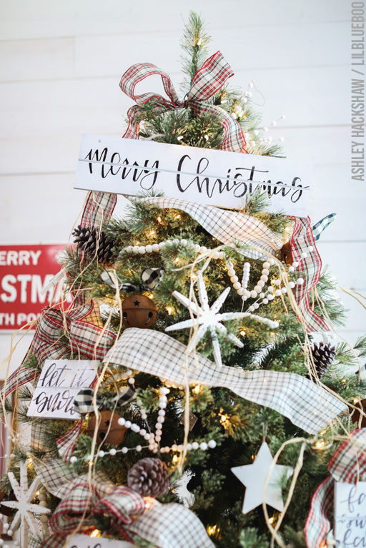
In this image, the depth of the black and white checked ribbon located at (239, 381) is roughly 44.1 inches.
The breadth of the white star ornament located at (259, 479) is about 4.2 inches.
Tip to tip, the white starfish ornament located at (211, 320) measures about 7.4 inches.
